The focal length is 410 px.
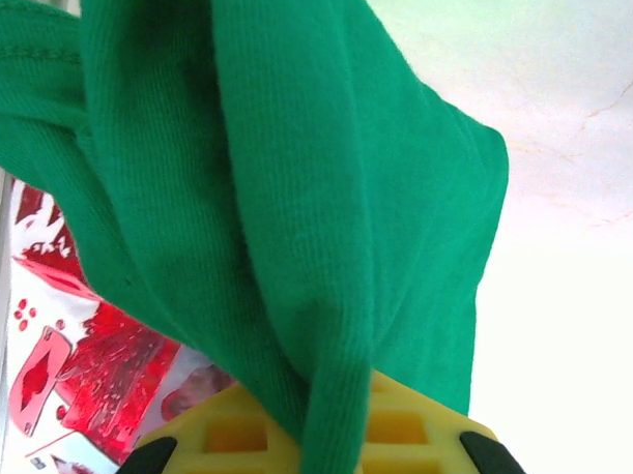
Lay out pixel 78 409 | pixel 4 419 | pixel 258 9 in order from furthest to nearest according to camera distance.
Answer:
pixel 4 419
pixel 78 409
pixel 258 9

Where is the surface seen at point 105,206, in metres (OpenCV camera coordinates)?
(-0.045, -0.006, 0.085)

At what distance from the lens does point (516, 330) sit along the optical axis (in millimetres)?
257

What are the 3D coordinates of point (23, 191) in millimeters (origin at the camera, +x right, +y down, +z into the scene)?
(-143, -22, 196)

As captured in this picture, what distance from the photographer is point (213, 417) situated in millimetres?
69

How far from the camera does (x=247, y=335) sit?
6.7 centimetres

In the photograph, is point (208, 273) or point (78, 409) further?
point (78, 409)

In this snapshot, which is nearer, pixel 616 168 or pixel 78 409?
pixel 78 409

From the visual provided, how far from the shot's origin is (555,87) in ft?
0.906

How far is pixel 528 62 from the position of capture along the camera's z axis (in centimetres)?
27.8

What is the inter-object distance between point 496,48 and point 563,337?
7.78 inches

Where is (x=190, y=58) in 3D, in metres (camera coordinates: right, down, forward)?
(-0.023, -0.032, 0.073)

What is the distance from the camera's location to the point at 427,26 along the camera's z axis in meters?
0.279

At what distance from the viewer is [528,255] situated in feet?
0.863

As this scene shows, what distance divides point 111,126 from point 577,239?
0.932ft

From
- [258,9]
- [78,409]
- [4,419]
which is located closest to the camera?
[258,9]

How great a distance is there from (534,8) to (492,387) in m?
0.258

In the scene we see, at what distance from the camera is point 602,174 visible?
0.270 metres

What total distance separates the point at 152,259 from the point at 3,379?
267 mm

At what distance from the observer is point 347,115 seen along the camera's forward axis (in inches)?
2.48

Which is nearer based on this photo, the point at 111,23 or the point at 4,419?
the point at 111,23

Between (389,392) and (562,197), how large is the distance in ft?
0.809
